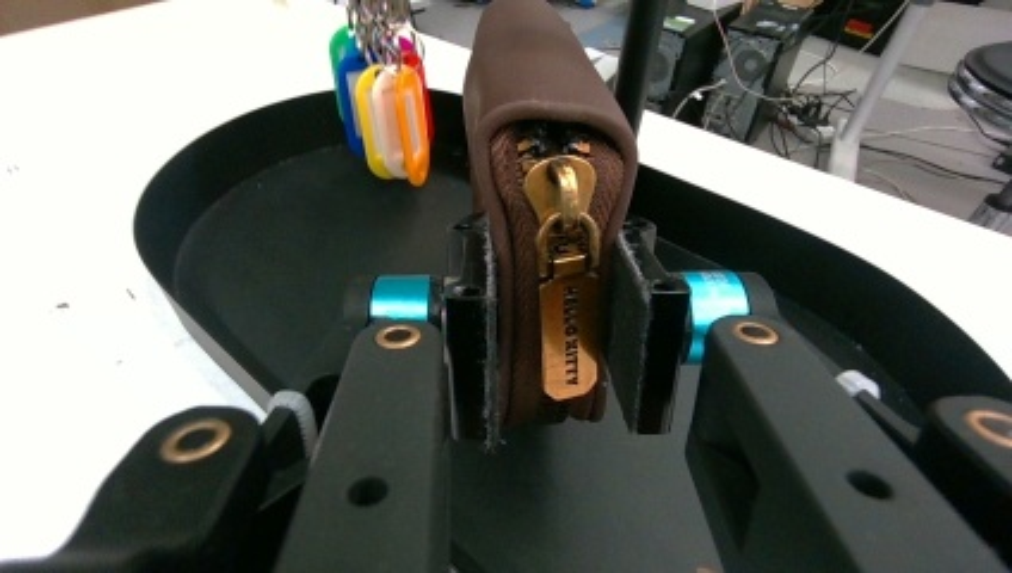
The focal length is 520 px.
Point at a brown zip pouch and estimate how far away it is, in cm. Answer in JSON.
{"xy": [550, 132], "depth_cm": 9.3}
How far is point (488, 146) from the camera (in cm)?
9.2
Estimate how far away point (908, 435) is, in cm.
6.2
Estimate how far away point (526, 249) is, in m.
0.10
